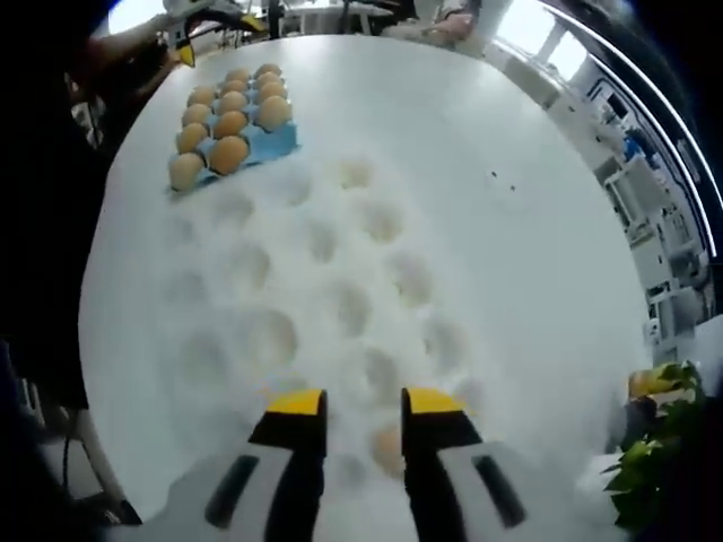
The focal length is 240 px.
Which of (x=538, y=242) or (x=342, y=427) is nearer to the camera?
(x=342, y=427)

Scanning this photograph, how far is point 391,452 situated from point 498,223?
0.249 metres

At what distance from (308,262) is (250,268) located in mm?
43

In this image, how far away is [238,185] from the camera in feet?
0.546

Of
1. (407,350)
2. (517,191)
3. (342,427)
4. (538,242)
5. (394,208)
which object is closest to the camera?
(342,427)

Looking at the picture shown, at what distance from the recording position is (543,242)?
24.2 centimetres

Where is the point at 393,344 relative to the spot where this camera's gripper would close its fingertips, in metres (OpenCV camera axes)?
(0.009, -0.008, 0.034)

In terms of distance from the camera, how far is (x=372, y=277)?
0.166m

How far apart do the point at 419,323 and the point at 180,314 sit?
0.613 ft

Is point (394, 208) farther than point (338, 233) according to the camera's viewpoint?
Yes

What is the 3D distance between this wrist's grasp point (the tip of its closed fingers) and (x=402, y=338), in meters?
0.045

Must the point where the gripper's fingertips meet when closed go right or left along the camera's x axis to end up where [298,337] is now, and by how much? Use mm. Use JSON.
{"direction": "left", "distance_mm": 53}

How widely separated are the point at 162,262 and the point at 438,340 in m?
0.236

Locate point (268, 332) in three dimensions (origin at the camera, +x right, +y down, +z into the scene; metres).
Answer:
(-0.064, 0.037, 0.147)

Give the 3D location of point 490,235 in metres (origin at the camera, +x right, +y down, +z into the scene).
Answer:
(0.134, -0.045, 0.225)

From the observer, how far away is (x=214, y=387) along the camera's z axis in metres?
0.136

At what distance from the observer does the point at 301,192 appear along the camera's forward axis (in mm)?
173

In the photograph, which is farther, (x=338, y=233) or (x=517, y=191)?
(x=517, y=191)

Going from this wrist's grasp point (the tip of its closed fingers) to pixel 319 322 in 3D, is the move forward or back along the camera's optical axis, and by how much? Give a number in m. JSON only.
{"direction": "forward", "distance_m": 0.023}

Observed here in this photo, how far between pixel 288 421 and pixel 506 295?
8.48 inches

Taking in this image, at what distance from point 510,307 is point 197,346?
0.274m

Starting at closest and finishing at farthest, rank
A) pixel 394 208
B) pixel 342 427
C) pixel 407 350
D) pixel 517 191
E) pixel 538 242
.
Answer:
pixel 342 427
pixel 407 350
pixel 394 208
pixel 538 242
pixel 517 191

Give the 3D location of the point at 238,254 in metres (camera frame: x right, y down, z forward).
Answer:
(-0.091, -0.017, 0.155)

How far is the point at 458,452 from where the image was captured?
0.055 metres

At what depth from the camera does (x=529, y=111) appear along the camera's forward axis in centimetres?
43.1

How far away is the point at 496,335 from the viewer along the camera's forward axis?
0.188 metres

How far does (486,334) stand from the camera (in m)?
0.187
